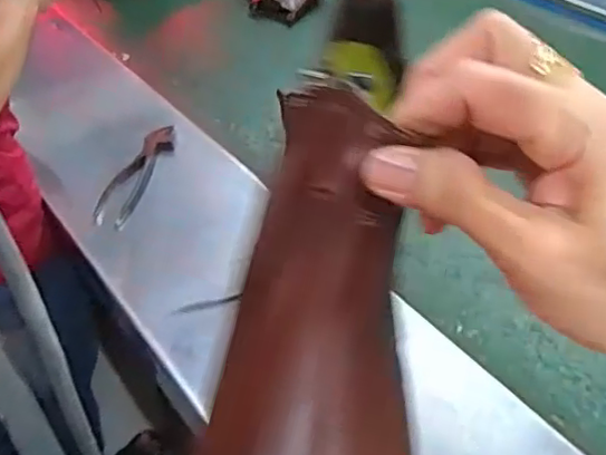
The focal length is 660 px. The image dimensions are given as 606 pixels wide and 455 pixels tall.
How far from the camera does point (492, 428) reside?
1.990 feet

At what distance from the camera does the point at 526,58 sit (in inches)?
8.18

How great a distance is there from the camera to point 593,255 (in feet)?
0.616

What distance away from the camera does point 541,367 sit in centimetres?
68.4

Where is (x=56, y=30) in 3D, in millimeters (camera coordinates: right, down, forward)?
(-465, -376, 1272)

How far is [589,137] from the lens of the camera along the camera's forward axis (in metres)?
0.187

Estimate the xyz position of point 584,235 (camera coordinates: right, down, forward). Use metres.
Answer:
(0.083, 0.002, 0.190)

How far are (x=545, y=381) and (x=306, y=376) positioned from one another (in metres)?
0.494

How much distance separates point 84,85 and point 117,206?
40.1cm

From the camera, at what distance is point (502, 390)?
63.2 centimetres

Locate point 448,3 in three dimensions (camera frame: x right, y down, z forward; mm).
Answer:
(387, -596, 1696)

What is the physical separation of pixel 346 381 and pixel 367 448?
0.026 metres

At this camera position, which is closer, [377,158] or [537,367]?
[377,158]

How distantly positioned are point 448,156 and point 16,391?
486 millimetres

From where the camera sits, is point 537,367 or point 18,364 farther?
point 537,367

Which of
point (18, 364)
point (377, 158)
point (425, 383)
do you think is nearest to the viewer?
point (377, 158)

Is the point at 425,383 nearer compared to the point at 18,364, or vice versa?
the point at 18,364

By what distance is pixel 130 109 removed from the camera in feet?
3.772

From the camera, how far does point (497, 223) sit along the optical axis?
0.200 metres

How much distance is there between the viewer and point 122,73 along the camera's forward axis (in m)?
1.176

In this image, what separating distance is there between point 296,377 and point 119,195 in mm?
682

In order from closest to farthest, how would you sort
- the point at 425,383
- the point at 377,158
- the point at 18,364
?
the point at 377,158 → the point at 18,364 → the point at 425,383

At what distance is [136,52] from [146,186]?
68.4cm
